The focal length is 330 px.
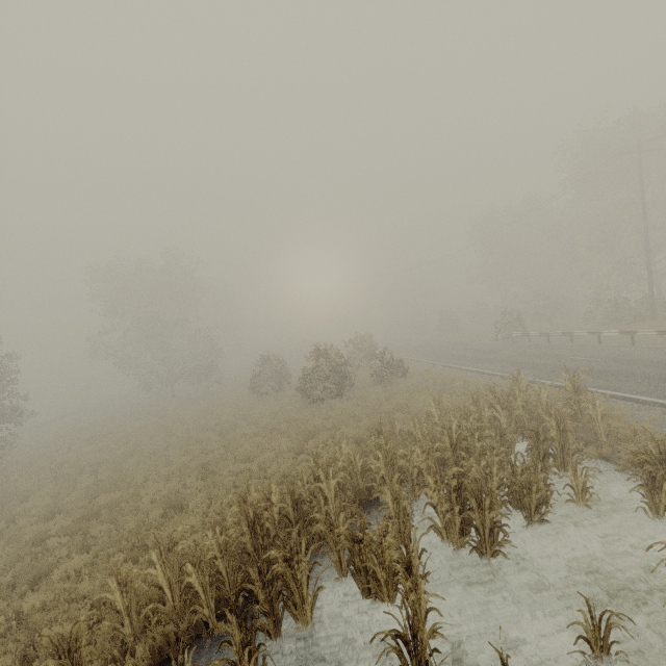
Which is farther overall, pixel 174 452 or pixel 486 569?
pixel 174 452

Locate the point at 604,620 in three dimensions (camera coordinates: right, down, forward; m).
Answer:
(4.31, 4.57, 5.29)

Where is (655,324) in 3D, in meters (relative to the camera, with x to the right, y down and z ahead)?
(21.23, -0.58, 21.95)

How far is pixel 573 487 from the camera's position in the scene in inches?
293

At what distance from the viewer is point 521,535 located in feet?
23.9

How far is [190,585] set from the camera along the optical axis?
21.9 ft

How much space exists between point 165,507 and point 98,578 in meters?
2.81

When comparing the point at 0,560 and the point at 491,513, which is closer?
the point at 491,513

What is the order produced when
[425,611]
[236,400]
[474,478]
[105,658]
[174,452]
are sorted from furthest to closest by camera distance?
[236,400] > [174,452] > [474,478] > [105,658] > [425,611]

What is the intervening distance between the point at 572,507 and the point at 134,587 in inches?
370

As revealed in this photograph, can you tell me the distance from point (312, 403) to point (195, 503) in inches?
433

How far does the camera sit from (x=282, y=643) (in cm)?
576

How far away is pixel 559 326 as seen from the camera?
31.4 meters

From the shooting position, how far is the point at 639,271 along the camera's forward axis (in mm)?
28938

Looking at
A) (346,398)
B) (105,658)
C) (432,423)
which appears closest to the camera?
(105,658)

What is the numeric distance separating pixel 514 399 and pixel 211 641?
1051 cm

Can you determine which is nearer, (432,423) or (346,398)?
(432,423)

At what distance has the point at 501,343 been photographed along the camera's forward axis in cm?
2809

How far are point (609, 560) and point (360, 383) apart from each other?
17411 millimetres

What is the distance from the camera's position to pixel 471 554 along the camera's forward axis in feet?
23.0

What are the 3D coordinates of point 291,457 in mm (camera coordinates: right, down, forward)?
(-1657, 5012, 13422)

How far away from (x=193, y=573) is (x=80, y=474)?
15612 millimetres
